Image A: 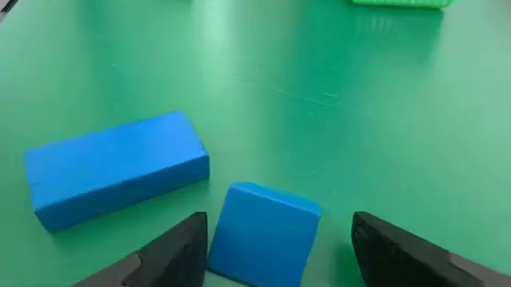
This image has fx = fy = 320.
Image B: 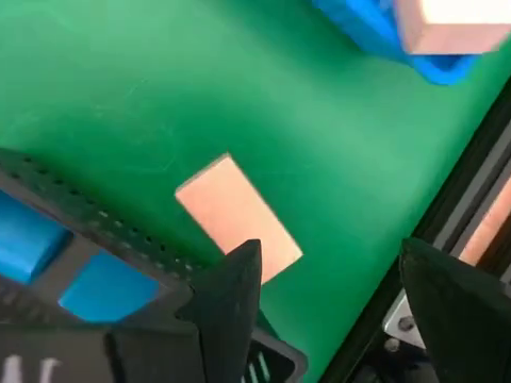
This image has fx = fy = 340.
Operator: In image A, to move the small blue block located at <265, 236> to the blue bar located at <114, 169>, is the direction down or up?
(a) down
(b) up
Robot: (b) up
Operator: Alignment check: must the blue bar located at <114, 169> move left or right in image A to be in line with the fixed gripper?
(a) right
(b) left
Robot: (a) right
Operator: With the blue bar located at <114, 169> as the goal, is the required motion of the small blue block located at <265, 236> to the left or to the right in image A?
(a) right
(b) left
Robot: (b) left
